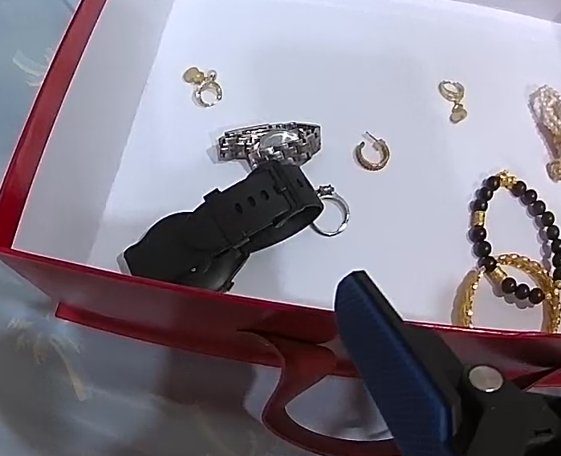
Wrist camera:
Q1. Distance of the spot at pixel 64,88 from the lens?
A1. 17.4 centimetres

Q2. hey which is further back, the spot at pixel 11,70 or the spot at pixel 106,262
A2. the spot at pixel 11,70

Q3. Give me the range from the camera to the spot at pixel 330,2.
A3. 29.9 centimetres

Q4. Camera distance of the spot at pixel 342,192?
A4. 25.1 centimetres

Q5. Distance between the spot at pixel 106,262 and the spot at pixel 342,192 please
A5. 12.2 centimetres

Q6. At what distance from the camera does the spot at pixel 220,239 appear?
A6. 20.6 centimetres

